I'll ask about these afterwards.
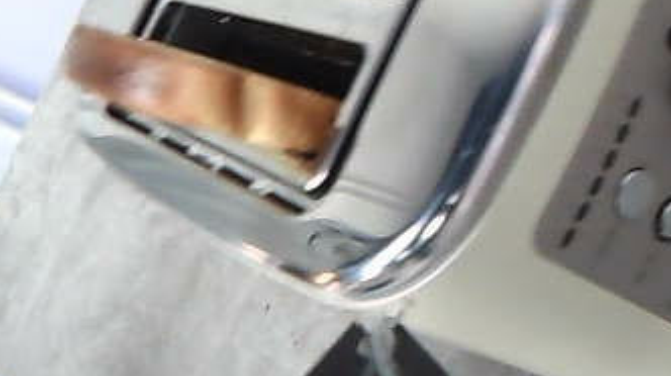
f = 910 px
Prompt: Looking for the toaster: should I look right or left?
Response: Right.

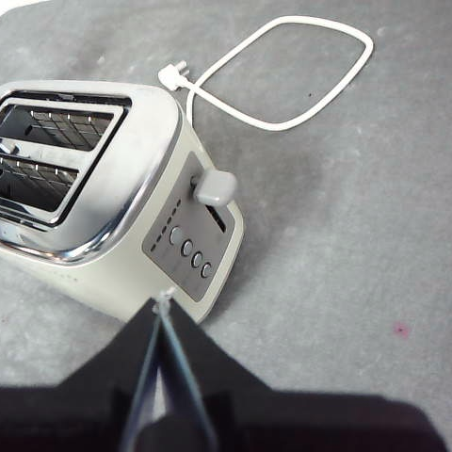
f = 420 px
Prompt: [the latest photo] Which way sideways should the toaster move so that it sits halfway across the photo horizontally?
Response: Right.

